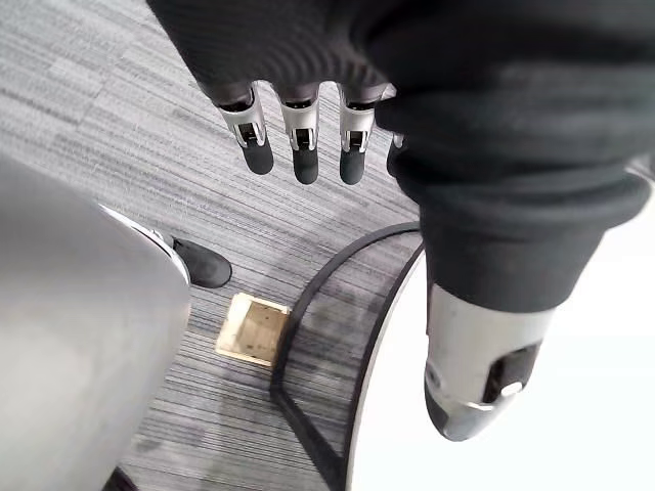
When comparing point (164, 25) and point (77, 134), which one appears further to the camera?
point (77, 134)

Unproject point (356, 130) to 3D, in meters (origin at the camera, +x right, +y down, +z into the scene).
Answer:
(0.011, -0.064, 0.161)

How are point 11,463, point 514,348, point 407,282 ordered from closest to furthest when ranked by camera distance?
1. point 514,348
2. point 11,463
3. point 407,282

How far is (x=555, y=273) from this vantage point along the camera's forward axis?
6.1 centimetres

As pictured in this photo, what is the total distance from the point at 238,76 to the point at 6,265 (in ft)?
0.385

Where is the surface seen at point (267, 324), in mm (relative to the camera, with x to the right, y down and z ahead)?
(-124, 128, 561)

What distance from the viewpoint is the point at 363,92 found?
12.8 cm

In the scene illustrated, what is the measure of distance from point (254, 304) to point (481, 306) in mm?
534

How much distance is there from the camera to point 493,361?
0.074 meters

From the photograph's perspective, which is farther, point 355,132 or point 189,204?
point 189,204

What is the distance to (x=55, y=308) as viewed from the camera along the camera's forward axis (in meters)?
0.129

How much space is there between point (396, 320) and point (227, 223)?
1.365ft

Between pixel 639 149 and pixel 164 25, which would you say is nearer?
pixel 639 149

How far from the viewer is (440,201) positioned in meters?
0.061

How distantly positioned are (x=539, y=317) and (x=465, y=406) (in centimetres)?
3.4

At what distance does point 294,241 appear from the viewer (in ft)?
2.005

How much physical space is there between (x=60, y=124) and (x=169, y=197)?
21.1 cm

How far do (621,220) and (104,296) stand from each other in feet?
0.630

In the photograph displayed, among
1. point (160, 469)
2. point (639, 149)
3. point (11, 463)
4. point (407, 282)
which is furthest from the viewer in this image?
point (160, 469)

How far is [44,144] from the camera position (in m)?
0.517

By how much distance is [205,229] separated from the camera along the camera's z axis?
22.42 inches

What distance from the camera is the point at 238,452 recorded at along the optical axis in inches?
19.81

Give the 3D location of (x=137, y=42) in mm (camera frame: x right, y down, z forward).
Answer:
(-377, -402, 589)
